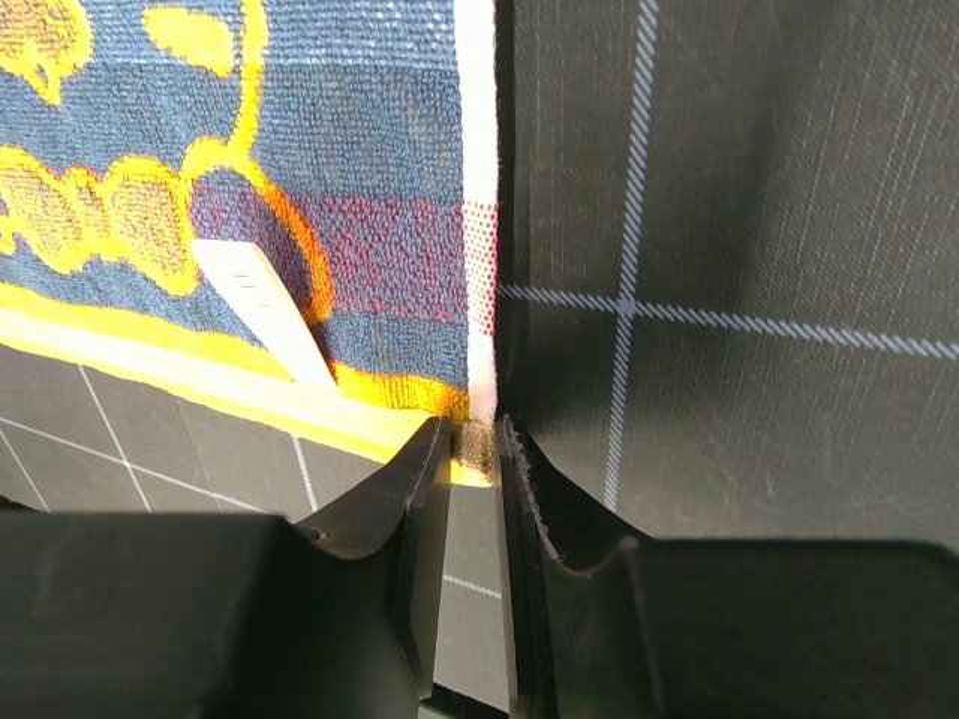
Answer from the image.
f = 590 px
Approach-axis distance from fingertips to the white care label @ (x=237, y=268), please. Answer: 1.2in
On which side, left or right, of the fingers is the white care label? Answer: left
